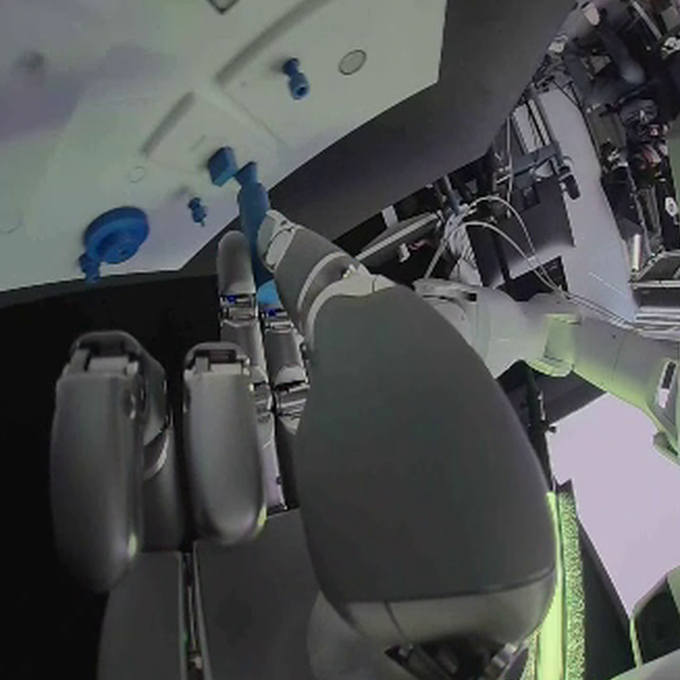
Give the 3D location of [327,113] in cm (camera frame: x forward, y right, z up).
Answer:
(22.2, -1.1, 16.4)

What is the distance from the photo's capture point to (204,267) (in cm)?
45.0

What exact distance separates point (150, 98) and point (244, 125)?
7.9cm

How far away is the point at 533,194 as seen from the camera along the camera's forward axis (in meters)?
1.251

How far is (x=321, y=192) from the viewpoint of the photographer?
1.358 feet

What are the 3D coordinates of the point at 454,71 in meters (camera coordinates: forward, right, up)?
(0.236, 0.125, 0.233)

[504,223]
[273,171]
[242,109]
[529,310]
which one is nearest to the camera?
[242,109]

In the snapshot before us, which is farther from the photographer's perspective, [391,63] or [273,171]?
[273,171]

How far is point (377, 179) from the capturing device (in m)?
0.477

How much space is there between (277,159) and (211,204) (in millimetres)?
85

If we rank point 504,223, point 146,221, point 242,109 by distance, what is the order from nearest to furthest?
point 242,109, point 146,221, point 504,223

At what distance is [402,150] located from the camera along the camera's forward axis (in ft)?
1.287

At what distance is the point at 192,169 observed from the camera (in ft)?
0.633

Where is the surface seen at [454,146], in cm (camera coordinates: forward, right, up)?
(46.3, 22.0, 29.6)

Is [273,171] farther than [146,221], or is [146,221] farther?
[273,171]

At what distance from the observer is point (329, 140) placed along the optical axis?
10.78 inches

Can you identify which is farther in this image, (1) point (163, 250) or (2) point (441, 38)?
(1) point (163, 250)

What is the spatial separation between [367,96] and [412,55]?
0.173 ft

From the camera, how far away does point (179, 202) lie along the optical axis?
23.4cm

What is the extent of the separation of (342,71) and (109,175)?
0.182 metres

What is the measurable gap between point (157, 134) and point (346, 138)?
0.211 metres

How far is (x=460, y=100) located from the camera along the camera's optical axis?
0.999 ft

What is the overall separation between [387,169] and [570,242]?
1.388 m
